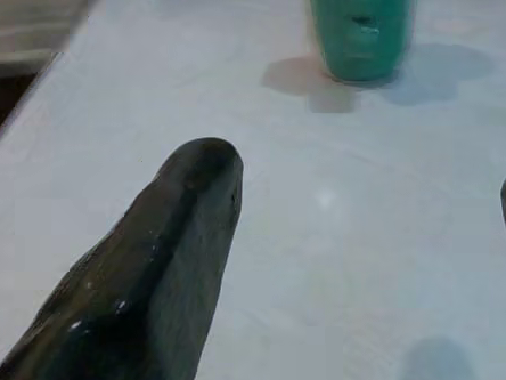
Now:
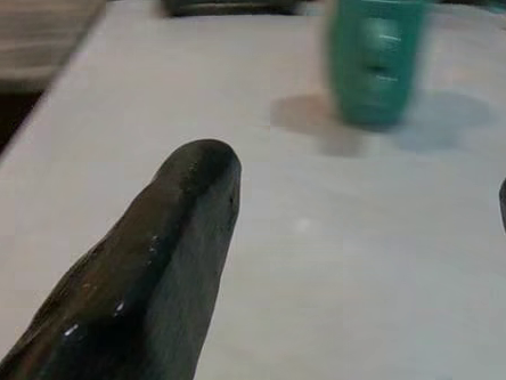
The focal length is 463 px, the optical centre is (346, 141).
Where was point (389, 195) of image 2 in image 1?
[380, 149]
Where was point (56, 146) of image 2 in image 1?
[51, 124]
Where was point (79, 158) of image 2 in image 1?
[73, 133]
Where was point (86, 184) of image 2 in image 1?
[79, 157]
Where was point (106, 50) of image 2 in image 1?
[101, 29]
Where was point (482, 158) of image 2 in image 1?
[479, 106]
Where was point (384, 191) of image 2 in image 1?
[376, 144]
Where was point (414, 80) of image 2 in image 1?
[404, 32]
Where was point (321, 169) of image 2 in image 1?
[313, 128]
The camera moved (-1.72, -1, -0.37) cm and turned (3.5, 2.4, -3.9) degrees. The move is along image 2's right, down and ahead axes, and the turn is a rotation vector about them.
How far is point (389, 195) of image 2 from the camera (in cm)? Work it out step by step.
Same point in image 1: (380, 149)
Lens distortion: small
Corrected for the turn = (380, 149) rotated by (-3.5, -2.4, 3.9) degrees = (359, 179)
Shift in x = 359 - 389 = -30 px
Pixels from centre = 359 - 346 = 13 px
Depth = (focal length * move right - pixels from centre * move ahead) / shift = (463 * (-1.72) - 13 * (-0.37)) / (-30) = (-796.36 - (-4.81)) / (-30) = -791.55 / (-30) = 26.4 cm
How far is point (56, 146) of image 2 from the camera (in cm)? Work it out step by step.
Same point in image 1: (51, 124)
Lens distortion: small
Corrected for the turn = (51, 124) rotated by (-3.5, -2.4, 3.9) degrees = (24, 131)
Shift in x = 24 - 56 = -32 px
Pixels from centre = 24 - 346 = -322 px
Depth = (focal length * move right - pixels from centre * move ahead) / shift = (463 * (-1.72) - (-322) * (-0.37)) / (-32) = (-796.36 - 119.14) / (-32) = -915.5 / (-32) = 28.6 cm
